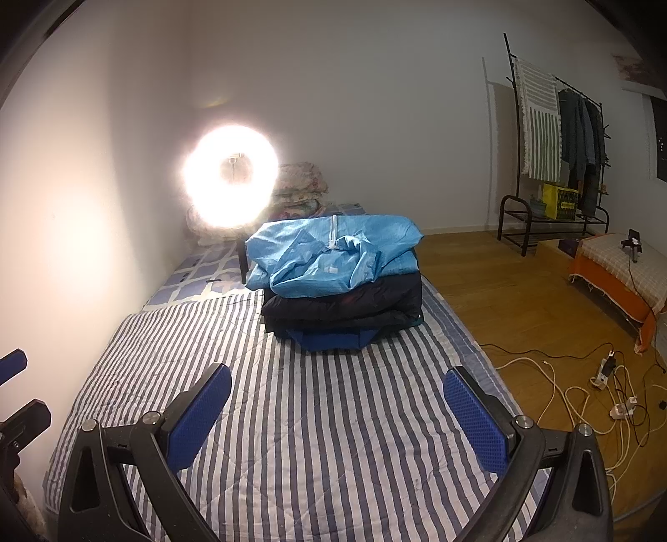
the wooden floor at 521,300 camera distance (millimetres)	1017
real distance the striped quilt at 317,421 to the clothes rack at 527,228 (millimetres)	1761
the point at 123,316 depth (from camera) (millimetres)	676
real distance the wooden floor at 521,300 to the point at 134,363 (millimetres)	1534
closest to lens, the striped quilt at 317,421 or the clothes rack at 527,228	striped quilt
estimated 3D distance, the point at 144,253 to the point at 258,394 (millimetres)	848
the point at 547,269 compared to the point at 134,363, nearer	point at 134,363
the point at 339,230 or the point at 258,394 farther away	point at 339,230
